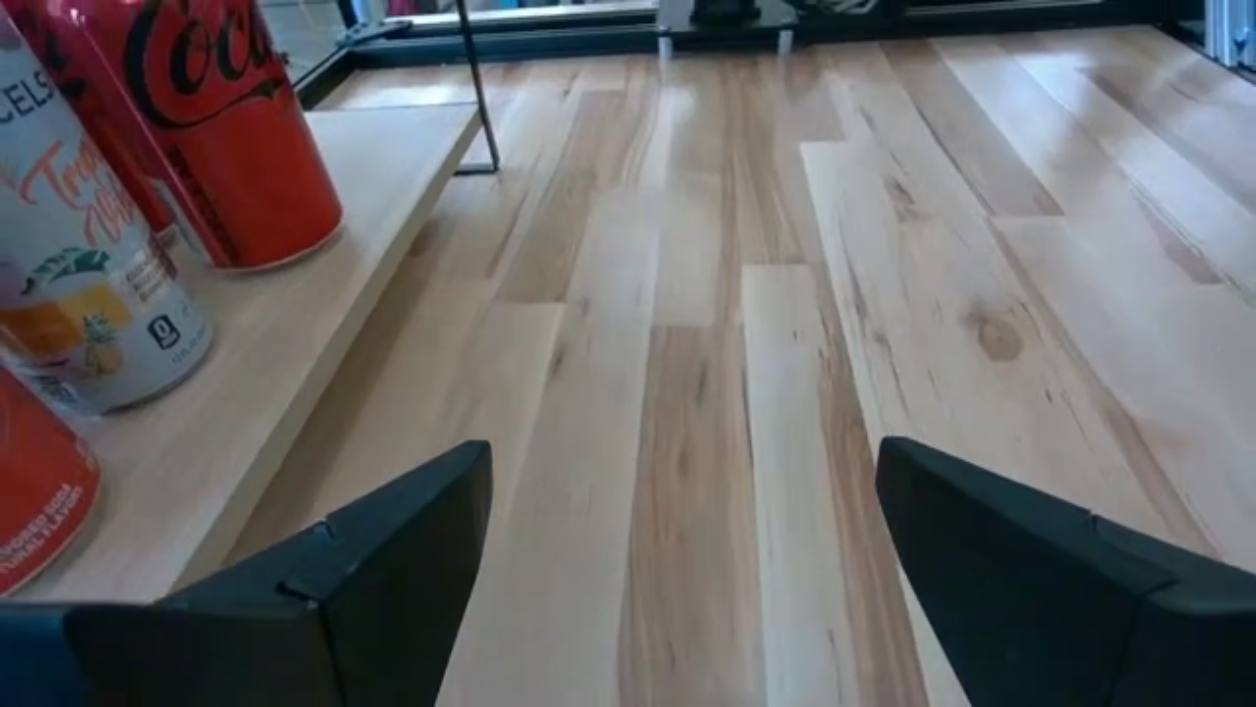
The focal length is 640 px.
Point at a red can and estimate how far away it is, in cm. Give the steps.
Pixel: (185, 50)
Edge pixels: (158, 142), (287, 77)
Span in the image = sqrt((287 - 158)**2 + (142 - 77)**2) = 144 px
Actual span ~ 5.3 cm
Depth = focal length * actual span / span in the image = 640 * 5.3 / 144 = 23.6 cm
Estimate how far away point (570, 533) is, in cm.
22.3
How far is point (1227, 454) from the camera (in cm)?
22.4
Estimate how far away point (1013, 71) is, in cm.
49.3
